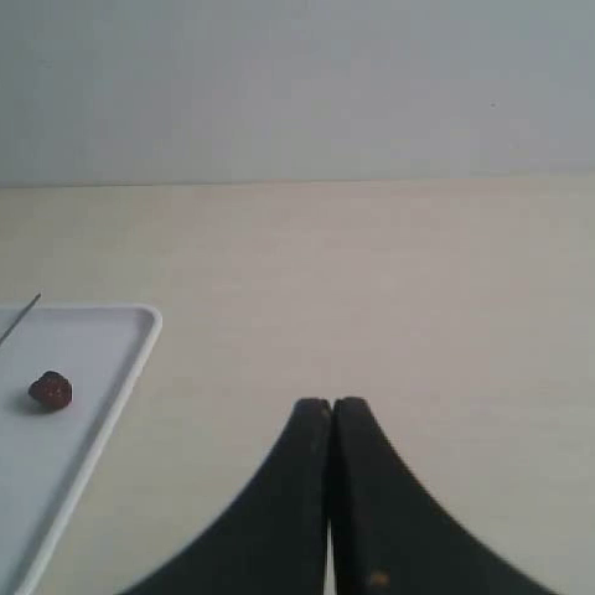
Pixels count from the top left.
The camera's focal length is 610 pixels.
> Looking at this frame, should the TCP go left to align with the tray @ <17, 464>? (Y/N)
Y
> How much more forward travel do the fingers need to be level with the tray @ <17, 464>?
It's 0.205 metres.
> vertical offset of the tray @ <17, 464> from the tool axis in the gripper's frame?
Shift 0.160 metres down.
